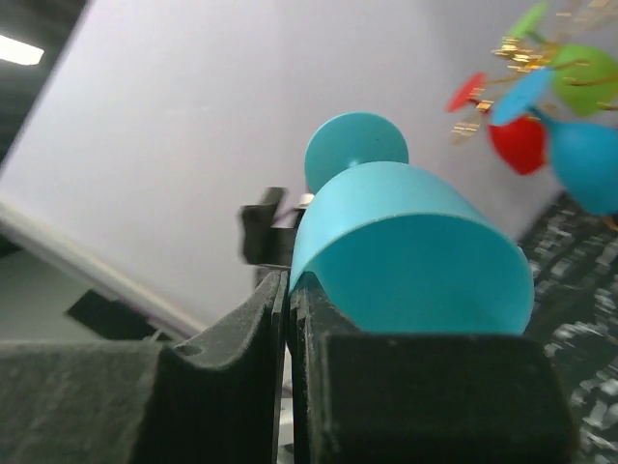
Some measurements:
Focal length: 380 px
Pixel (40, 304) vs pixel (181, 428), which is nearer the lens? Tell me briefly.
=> Of pixel (40, 304) and pixel (181, 428), the one in front from the camera's view is pixel (181, 428).
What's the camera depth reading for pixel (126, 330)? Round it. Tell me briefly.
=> Pixel (126, 330) appears at a camera distance of 96 centimetres.
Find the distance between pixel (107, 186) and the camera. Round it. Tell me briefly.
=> The depth of pixel (107, 186) is 79 centimetres.
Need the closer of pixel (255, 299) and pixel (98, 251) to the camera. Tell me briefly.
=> Comparing pixel (255, 299) and pixel (98, 251), the smaller distance from the camera belongs to pixel (255, 299).
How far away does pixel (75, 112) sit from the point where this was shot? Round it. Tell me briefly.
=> Pixel (75, 112) lies at roughly 75 centimetres from the camera.
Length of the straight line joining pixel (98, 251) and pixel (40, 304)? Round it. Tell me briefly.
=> The distance separating pixel (98, 251) and pixel (40, 304) is roughly 288 centimetres.
